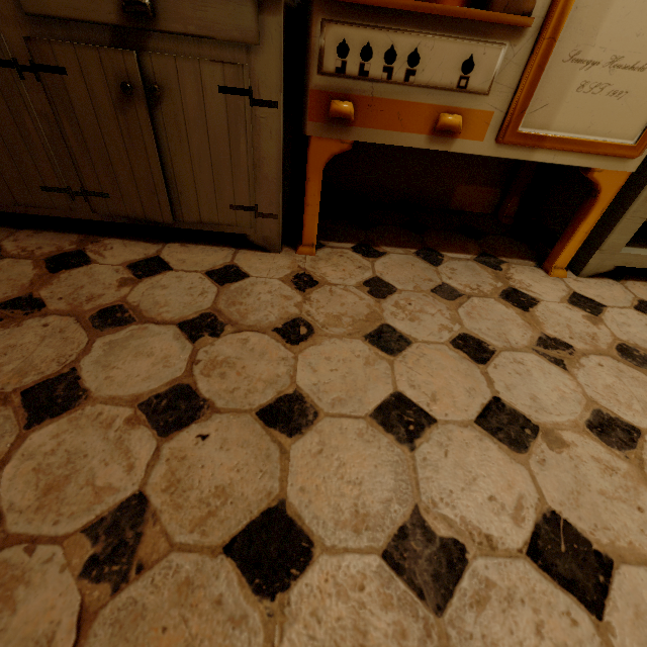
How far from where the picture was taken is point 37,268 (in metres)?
1.10

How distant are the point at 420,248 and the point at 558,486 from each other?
1.05 m

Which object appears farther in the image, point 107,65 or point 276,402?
point 107,65

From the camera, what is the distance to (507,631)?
532 mm

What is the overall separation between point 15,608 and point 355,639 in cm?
52

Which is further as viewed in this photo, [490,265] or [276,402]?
[490,265]

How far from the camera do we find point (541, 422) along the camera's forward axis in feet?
2.77

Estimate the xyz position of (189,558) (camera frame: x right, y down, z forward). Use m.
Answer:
(-0.23, 0.41, 0.56)

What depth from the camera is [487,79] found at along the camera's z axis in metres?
0.95

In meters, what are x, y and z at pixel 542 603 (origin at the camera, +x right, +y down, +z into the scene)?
(0.38, 0.49, 0.56)

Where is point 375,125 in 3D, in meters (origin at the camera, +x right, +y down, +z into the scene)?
(0.17, -0.64, 1.04)

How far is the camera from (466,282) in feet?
4.29

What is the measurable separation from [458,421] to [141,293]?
1029 millimetres

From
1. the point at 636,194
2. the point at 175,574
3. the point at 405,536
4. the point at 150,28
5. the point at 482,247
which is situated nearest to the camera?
the point at 175,574

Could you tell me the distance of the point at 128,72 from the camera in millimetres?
912

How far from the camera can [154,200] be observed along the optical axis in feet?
3.80

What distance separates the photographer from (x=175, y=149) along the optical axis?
106 centimetres

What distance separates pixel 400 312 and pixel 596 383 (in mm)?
609

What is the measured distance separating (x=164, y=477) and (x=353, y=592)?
413 mm

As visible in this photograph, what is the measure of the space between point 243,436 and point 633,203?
5.21 feet

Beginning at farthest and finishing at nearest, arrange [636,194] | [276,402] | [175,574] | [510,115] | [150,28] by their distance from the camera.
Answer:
[636,194] → [510,115] → [150,28] → [276,402] → [175,574]

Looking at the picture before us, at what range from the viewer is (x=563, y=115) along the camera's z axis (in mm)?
1012

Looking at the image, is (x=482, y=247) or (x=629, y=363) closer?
(x=629, y=363)
